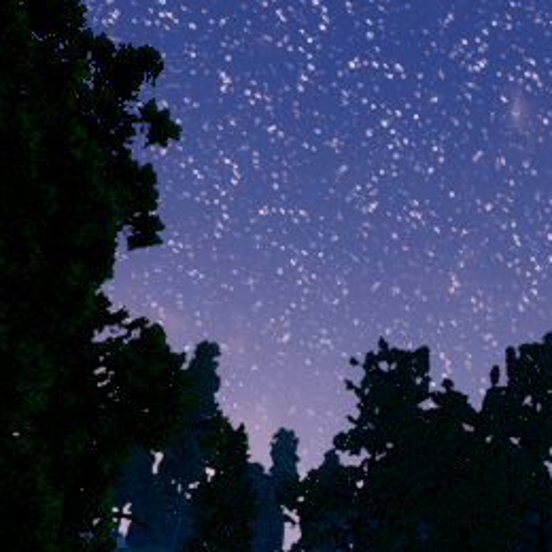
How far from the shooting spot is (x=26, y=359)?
1208cm

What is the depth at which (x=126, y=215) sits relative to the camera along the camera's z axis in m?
23.7

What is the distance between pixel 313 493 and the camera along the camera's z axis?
7082 cm

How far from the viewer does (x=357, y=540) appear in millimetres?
72460

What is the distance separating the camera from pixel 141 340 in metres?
19.4

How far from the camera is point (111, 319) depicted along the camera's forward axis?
83.5 feet
